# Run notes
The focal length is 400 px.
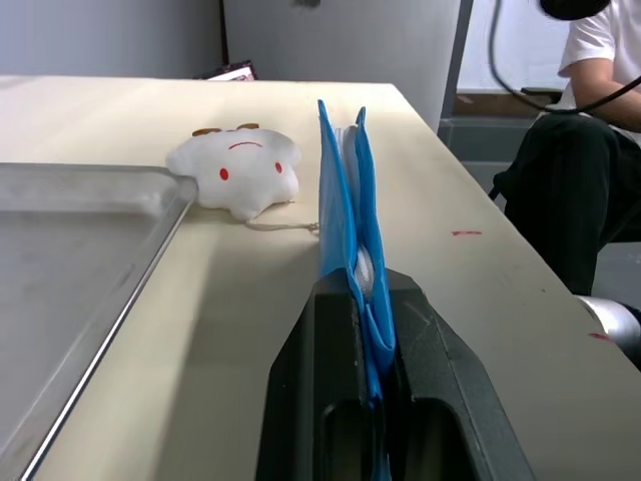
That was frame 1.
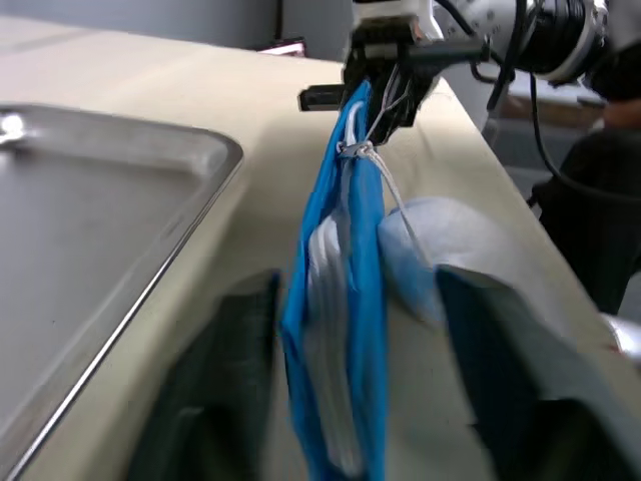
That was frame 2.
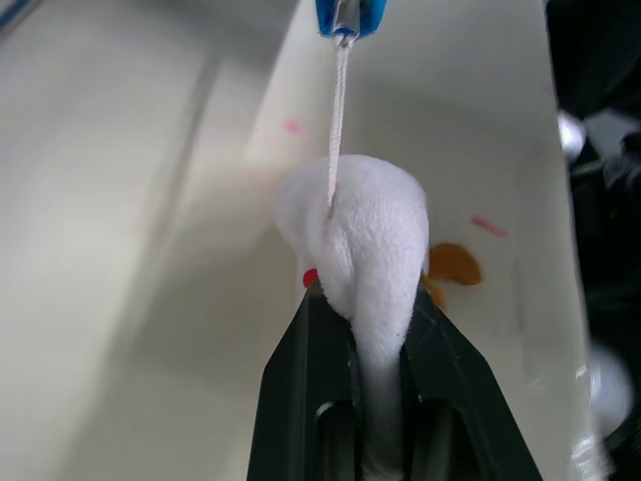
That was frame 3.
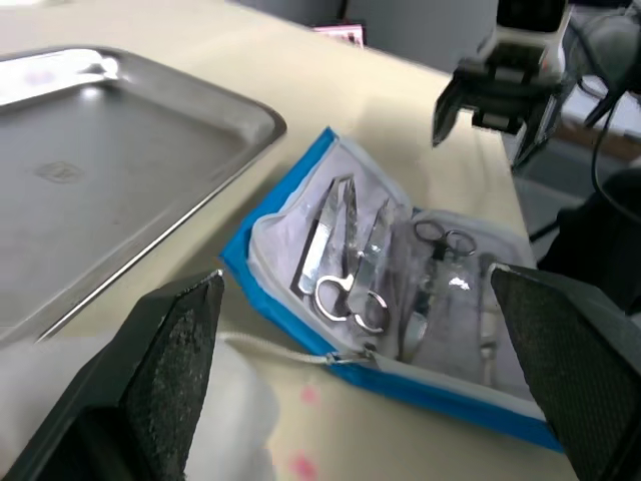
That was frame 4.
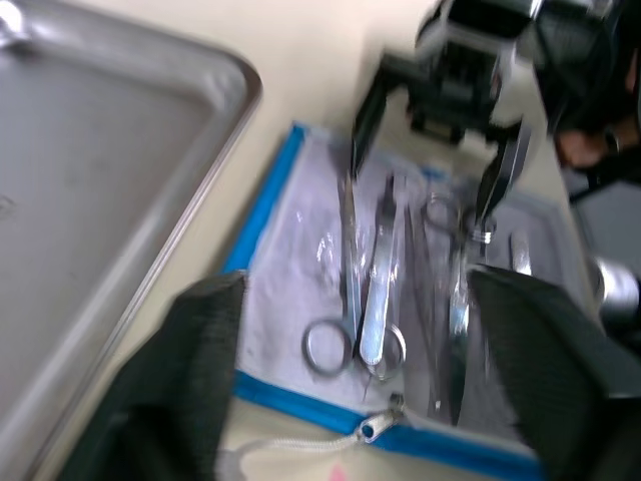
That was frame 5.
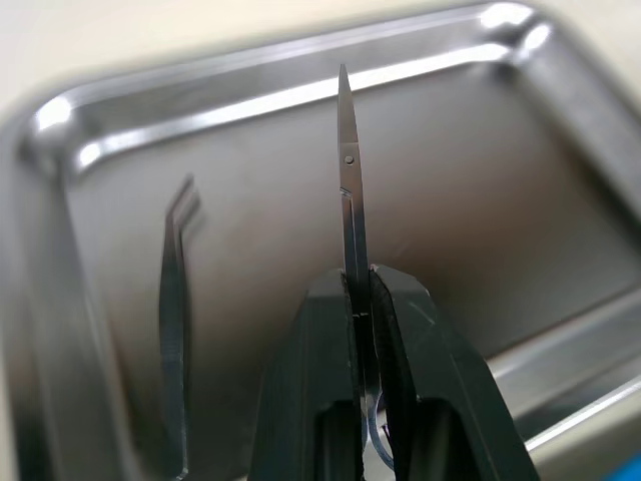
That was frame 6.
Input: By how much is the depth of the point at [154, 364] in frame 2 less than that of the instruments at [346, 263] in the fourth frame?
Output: 7.0 cm
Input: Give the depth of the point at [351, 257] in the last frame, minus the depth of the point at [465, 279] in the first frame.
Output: -11.7 cm
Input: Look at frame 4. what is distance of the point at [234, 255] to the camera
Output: 16.6 cm
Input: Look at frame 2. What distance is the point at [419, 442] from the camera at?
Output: 13.6 cm
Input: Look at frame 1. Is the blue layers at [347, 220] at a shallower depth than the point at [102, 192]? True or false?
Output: True
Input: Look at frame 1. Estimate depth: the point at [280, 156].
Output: 27.1 cm
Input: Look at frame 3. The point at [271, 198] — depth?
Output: 13.3 cm
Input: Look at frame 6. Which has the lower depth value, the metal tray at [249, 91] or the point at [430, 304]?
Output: The point at [430, 304]
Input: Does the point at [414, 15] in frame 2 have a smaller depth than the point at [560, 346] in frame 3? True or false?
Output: False
